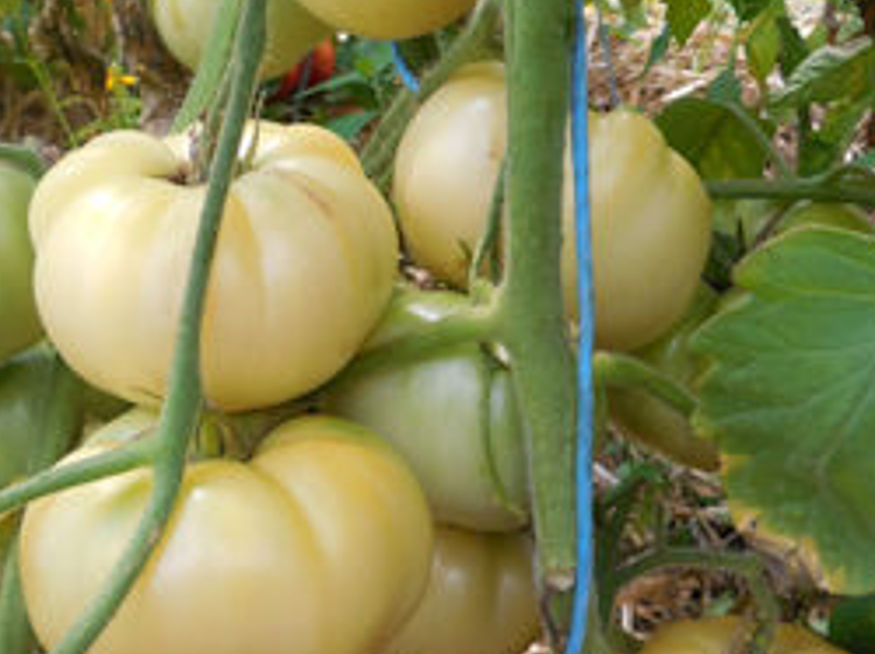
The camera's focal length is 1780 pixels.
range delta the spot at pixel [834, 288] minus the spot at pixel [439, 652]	-0.113 metres.
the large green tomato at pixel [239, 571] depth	0.388 metres.
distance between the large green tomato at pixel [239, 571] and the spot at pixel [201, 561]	0.009 metres.
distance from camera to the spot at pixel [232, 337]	0.411 metres.
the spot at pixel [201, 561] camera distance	0.389 metres.
